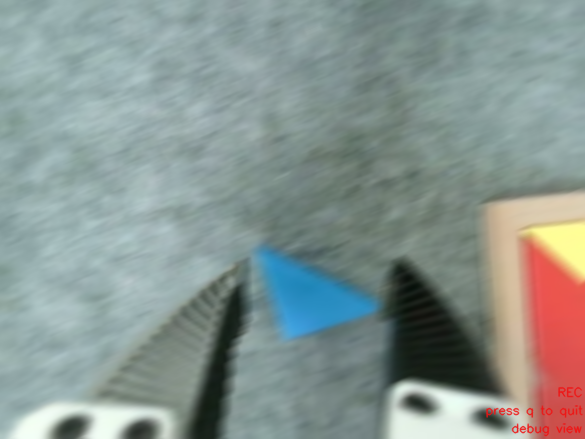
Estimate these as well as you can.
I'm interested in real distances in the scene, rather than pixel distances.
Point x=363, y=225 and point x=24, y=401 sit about 13.0 centimeters from each other.
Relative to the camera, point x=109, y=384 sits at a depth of 7.9 centimeters.
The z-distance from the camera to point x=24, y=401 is 14.0 centimeters.
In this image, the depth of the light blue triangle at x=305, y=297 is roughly 13.7 centimeters.
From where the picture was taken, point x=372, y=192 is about 14.6 centimeters away.
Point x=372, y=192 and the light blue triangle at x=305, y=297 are 4.3 centimeters apart.
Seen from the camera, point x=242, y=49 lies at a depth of 14.0 centimeters.
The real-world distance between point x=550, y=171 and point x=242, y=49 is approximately 11.8 centimeters.
